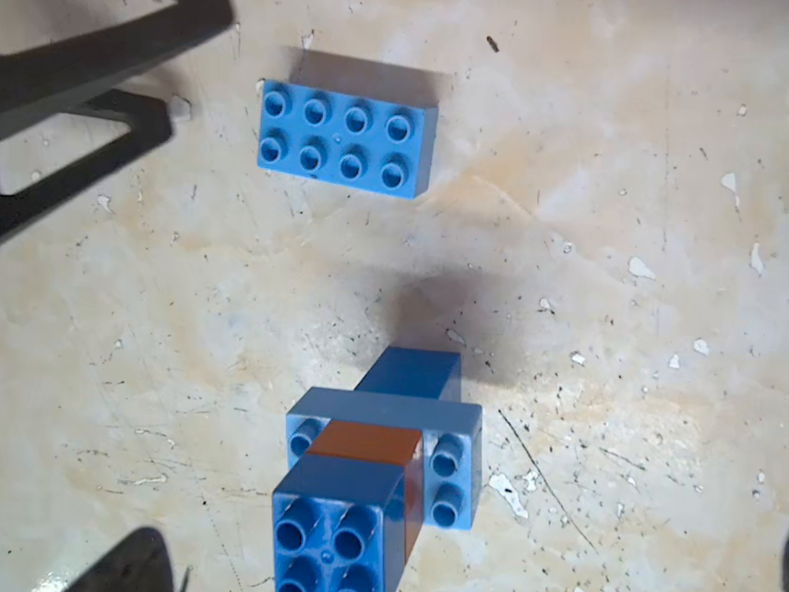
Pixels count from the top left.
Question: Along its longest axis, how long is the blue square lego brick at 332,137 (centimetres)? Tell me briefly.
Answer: 6.7 centimeters or so.

